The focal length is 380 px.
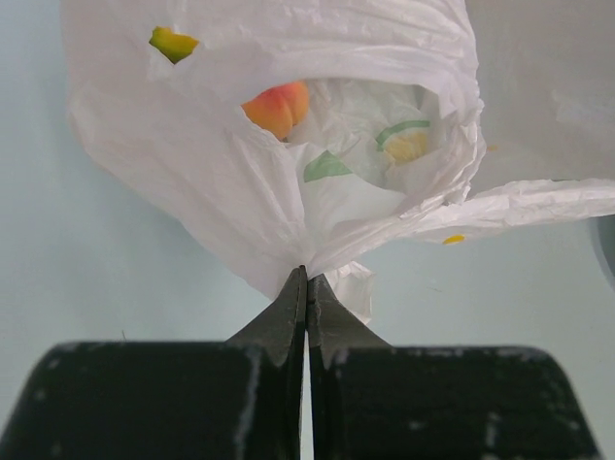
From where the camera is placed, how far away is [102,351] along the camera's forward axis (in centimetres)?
3.3

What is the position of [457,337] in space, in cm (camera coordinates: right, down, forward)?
(13.3, 9.5, 33.2)

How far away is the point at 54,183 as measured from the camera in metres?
0.31

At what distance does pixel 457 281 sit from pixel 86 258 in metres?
0.32

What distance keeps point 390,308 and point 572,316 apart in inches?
7.00

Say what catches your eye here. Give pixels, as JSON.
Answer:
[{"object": "bag", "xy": [192, 182]}]

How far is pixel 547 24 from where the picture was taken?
0.38 meters

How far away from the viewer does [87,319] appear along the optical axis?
30.1 centimetres

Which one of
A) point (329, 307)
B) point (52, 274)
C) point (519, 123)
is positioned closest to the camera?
point (329, 307)

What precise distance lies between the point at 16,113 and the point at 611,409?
59.2 cm

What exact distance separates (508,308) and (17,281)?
1.379 feet

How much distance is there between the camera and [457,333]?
0.33 meters

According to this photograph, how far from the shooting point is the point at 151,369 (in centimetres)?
3.2

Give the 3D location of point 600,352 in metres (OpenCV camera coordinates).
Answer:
(0.274, 0.115, 0.345)

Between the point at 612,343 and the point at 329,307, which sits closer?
the point at 329,307

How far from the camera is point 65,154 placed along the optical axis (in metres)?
0.32

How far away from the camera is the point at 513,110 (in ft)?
1.20
